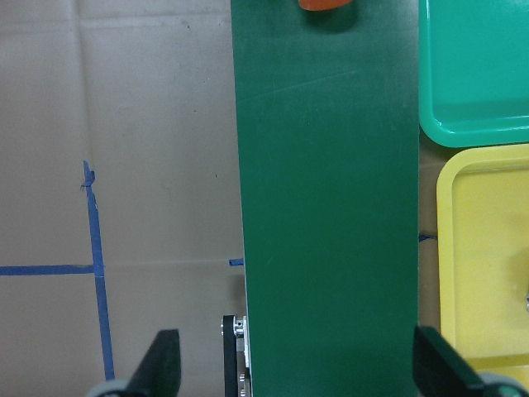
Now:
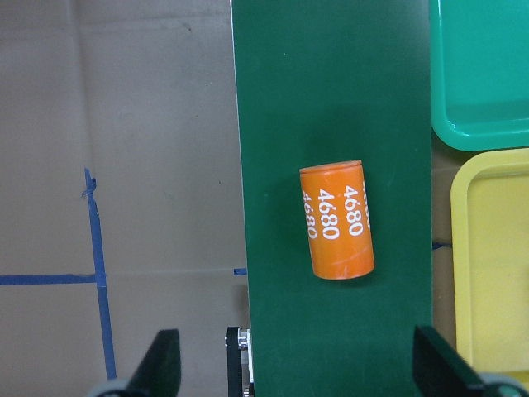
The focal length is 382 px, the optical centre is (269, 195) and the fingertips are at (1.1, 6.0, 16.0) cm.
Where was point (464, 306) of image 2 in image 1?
[448, 295]
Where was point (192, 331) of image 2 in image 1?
[188, 321]
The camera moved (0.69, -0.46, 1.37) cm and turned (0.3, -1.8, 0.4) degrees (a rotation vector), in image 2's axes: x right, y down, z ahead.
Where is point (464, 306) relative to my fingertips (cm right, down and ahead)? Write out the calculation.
In image 1: (448, 295)
Lens distortion: small
Without the rotation = (448, 295) rotated by (-0.3, 1.8, -0.4) degrees = (464, 297)
Disparity in y = 297 - 306 = -9 px, too small to triangulate
Depth ≈ 35.3 cm
Right of the camera = (x - centre x) × depth / focal length = (464 - 269) × 35.3 / 382 = 18.0 cm
Down from the camera = (y - centre y) × depth / focal length = (306 - 195) × 35.3 / 382 = 10.3 cm
Offset = (right, down, depth) - fingertips = (18.0, 10.3, 35.3) - (1.1, 6.0, 16.0) = (16.9, 4.3, 19.3) cm
Between the fingers? no
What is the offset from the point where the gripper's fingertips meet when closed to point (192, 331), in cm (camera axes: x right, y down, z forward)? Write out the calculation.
In image 1: (188, 321)
Lens distortion: small
Without the rotation = (188, 321) rotated by (-0.3, 1.8, -0.4) degrees = (201, 323)
Disparity in x = 201 - 192 = 9 px, too small to triangulate
Depth ≈ 39.6 cm
Right of the camera = (x - centre x) × depth / focal length = (192 - 269) × 39.6 / 382 = -8.0 cm
Down from the camera = (y - centre y) × depth / focal length = (331 - 195) × 39.6 / 382 = 14.1 cm
Offset = (right, down, depth) - fingertips = (-8.0, 14.1, 39.6) - (1.1, 6.0, 16.0) = (-9.1, 8.1, 23.6) cm
Between the fingers? no
